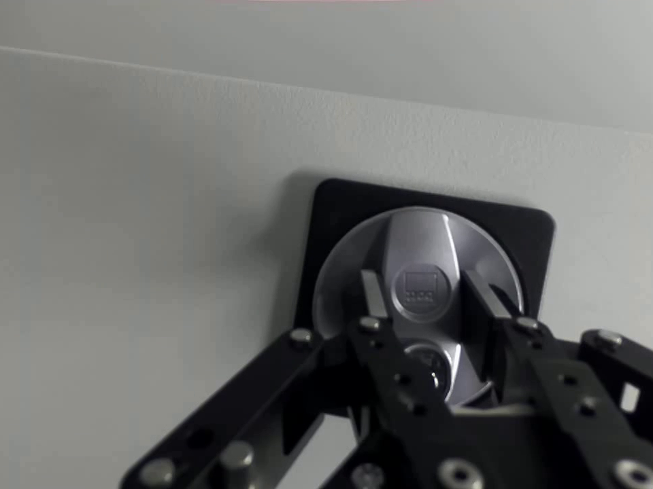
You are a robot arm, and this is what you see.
camera proximity the handle at (421, 261) vs the black backplate at (522, 227) - the handle
distance from camera to the spot at pixel (144, 87) - 8.1 in
estimated depth of the spot at pixel (441, 178) - 8.4 in
depth of the spot at pixel (528, 465) - 3.3 in
depth to the spot at pixel (364, 363) - 4.1 in
